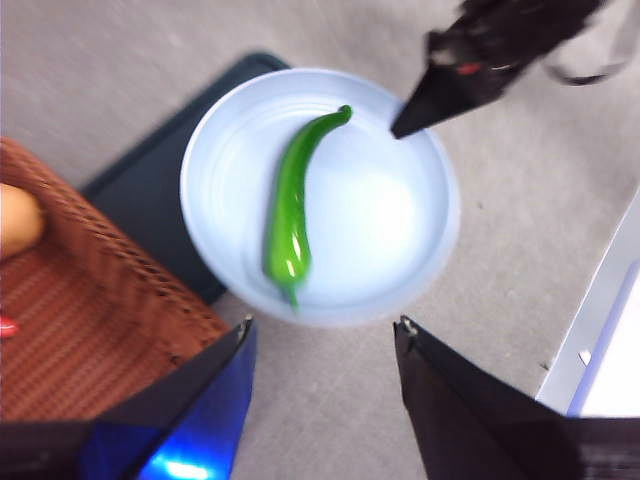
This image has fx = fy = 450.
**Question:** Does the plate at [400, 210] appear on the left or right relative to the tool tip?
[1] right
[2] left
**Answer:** [1] right

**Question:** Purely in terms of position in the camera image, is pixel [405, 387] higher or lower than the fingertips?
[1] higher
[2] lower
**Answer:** [2] lower

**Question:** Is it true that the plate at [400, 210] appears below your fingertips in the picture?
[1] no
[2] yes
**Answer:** [1] no

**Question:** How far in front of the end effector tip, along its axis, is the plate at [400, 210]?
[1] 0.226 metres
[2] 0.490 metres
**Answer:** [1] 0.226 metres

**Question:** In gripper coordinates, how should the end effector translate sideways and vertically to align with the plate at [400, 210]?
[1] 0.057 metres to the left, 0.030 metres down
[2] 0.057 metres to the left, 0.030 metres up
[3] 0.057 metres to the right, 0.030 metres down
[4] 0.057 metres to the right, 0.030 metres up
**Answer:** [3] 0.057 metres to the right, 0.030 metres down

